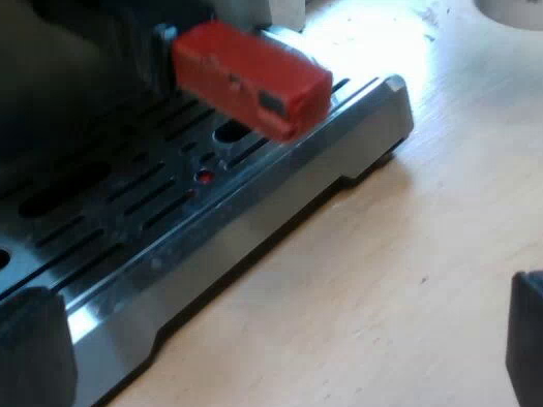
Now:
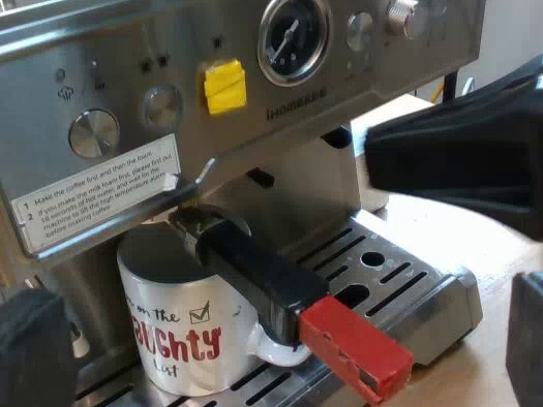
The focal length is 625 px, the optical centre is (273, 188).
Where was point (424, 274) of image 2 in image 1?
[347, 80]
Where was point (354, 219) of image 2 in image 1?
[264, 32]
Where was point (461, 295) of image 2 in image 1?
[390, 100]
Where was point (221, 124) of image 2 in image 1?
out of view
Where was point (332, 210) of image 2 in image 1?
[235, 17]
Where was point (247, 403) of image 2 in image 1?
[144, 227]
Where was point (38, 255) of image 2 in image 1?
out of view
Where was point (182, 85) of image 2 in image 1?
out of view
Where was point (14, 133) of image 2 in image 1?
out of view
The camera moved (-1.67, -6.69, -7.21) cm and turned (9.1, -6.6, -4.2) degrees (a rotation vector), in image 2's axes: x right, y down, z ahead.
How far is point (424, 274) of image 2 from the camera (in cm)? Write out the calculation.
Same point in image 1: (347, 80)
Lens distortion: small
Without the rotation = (347, 80) rotated by (-9.1, 6.6, 4.2) degrees = (424, 188)
Disparity in y = 188 - 274 = -86 px
Pixels from centre = 188 - 188 = 0 px
Depth = (focal length * move down - pixels from centre * move ahead) / disparity = (625 * (-6.69) - 0 * (-7.21)) / (-86) = (-4181.25 - 0) / (-86) = -4181.25 / (-86) = 48.6 cm
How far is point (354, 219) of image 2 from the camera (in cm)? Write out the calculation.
Same point in image 1: (264, 32)
Lens distortion: small
Without the rotation = (264, 32) rotated by (-9.1, 6.6, 4.2) degrees = (343, 136)
Disparity in y = 136 - 219 = -83 px
Pixels from centre = 136 - 188 = -52 px
Depth = (focal length * move down - pixels from centre * move ahead) / disparity = (625 * (-6.69) - (-52) * (-7.21)) / (-83) = (-4181.25 - 374.92) / (-83) = -4556.17 / (-83) = 54.9 cm
